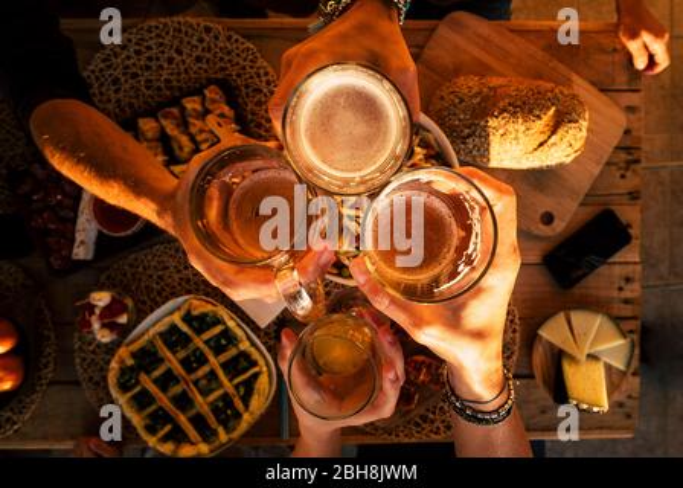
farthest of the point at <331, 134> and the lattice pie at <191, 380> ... The lattice pie at <191, 380>.
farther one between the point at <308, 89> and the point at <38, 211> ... The point at <38, 211>.
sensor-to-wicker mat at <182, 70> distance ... 1.69 m.
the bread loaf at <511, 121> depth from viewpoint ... 1.54 m.
